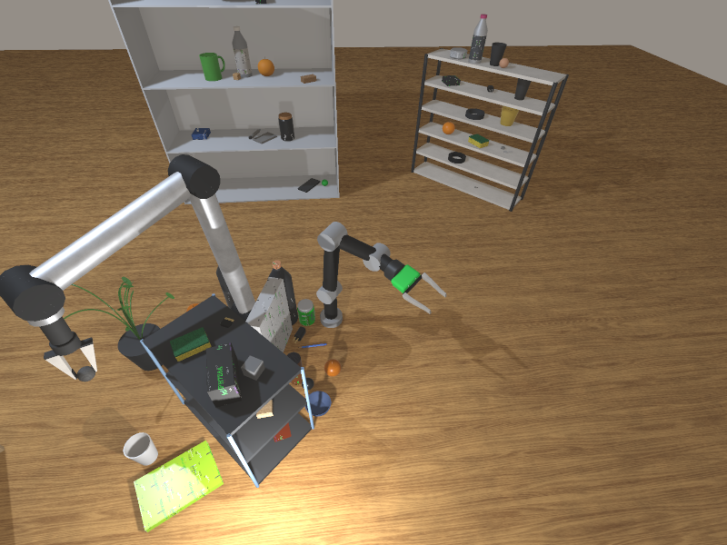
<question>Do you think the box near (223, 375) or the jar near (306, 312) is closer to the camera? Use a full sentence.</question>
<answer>In this photo, of the box near (223, 375) and the jar near (306, 312), the one closer to the camera is the box.</answer>
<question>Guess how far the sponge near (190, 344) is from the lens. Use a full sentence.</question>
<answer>The camera sees the sponge near (190, 344) at a depth of 97.8 cm.</answer>
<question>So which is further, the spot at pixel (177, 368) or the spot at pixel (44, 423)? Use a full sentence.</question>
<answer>In this photo, of the spot at pixel (177, 368) and the spot at pixel (44, 423), the more distant one is the spot at pixel (44, 423).</answer>
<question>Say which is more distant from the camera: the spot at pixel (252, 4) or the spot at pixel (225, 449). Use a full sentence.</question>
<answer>In terms of distance to the camera, between the spot at pixel (252, 4) and the spot at pixel (225, 449) the larger belongs to the spot at pixel (252, 4).</answer>
